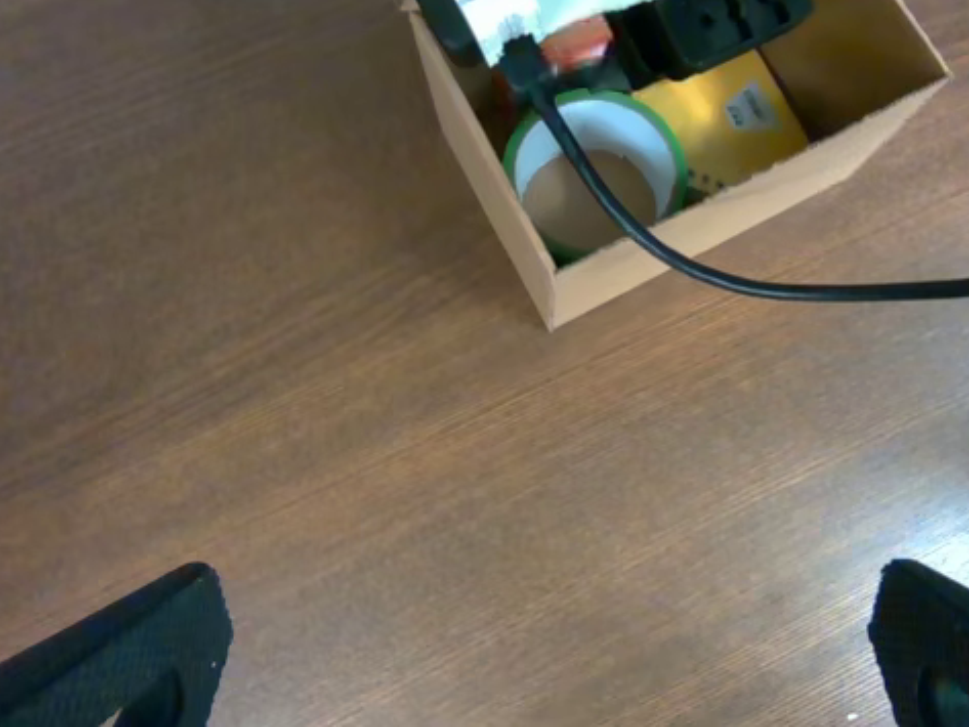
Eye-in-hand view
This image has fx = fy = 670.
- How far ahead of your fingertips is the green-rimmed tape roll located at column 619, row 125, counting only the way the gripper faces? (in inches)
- 11.5 inches.
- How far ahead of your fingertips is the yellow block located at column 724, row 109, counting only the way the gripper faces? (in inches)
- 12.4 inches.
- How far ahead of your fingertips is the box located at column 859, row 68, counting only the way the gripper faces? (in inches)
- 11.0 inches.
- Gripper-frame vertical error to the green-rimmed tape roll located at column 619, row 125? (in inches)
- Move the gripper 1.2 inches up.
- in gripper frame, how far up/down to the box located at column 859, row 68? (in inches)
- The TCP, moving up or down in gripper coordinates to center on the box located at column 859, row 68, needs to go 2.3 inches up.
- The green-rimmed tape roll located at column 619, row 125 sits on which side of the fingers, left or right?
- Right, as far as I can tell.
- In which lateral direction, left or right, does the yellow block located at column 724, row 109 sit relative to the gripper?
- Right for the yellow block located at column 724, row 109.
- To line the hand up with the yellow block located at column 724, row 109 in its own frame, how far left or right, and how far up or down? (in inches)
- The gripper should go 3.6 inches to the right and 1.4 inches up.
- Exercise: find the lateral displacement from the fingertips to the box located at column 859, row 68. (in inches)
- Probably 5.7 inches to the right.
